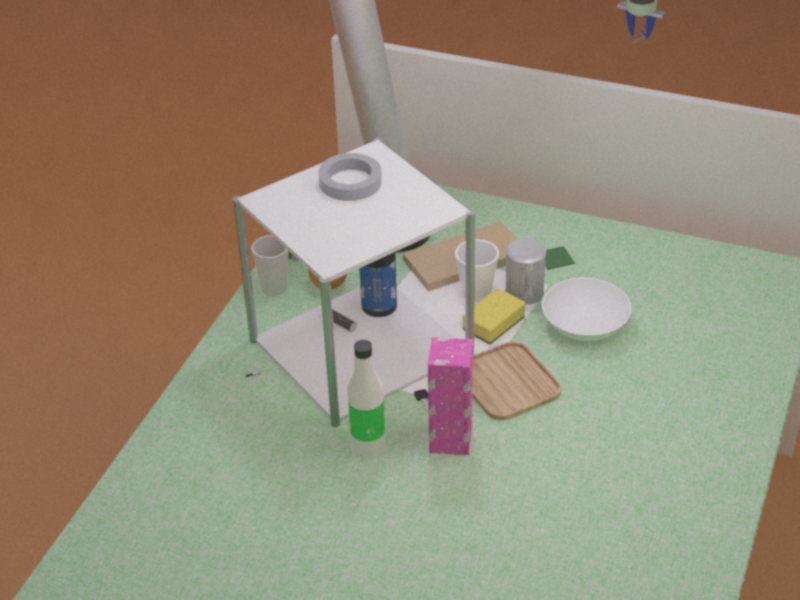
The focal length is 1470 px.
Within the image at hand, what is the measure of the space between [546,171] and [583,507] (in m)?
0.900

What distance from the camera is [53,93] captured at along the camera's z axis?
14.966 feet

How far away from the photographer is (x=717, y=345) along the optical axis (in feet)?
8.836

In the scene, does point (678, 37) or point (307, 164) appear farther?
point (678, 37)

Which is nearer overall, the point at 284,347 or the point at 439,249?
the point at 284,347

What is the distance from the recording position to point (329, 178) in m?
2.523

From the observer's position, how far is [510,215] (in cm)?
301.2

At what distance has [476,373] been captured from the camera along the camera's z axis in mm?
2648

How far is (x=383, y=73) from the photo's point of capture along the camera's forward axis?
2683mm

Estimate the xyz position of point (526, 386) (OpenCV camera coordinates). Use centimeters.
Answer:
(22.5, 15.4, 261.8)

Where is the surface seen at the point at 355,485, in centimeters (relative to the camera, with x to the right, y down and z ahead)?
(-7.4, 30.9, 245.1)

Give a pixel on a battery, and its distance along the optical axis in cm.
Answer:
(343, 321), 272.8 cm

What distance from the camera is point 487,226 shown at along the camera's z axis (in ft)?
9.683

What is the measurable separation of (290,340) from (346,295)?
0.161 metres

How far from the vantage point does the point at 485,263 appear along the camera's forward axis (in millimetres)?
2814

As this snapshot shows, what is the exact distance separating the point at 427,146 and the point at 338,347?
628mm

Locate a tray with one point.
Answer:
[511,381]

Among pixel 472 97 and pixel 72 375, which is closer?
pixel 472 97

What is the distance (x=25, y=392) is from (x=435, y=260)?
120.8 centimetres
